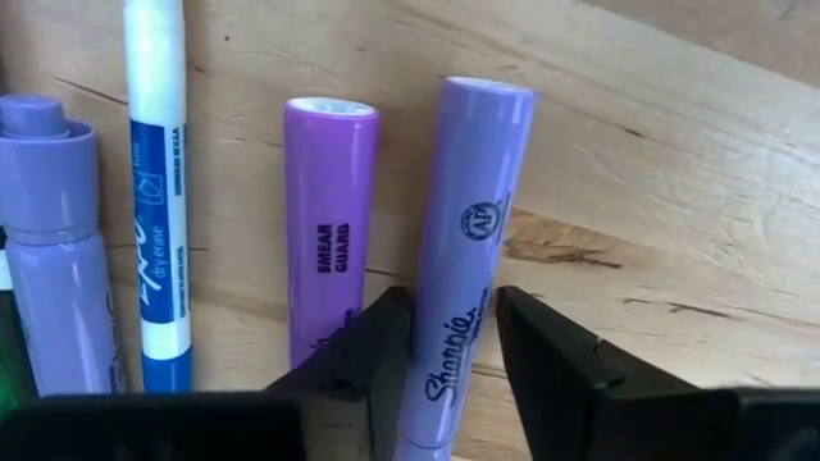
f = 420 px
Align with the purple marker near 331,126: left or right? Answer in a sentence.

With the gripper as reference, the purple marker near 331,126 sits to the left.

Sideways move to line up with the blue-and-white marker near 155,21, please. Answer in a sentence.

For the fingers to line up with the blue-and-white marker near 155,21, the hand should shift 5.5 cm left.

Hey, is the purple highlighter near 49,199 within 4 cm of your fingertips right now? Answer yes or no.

no

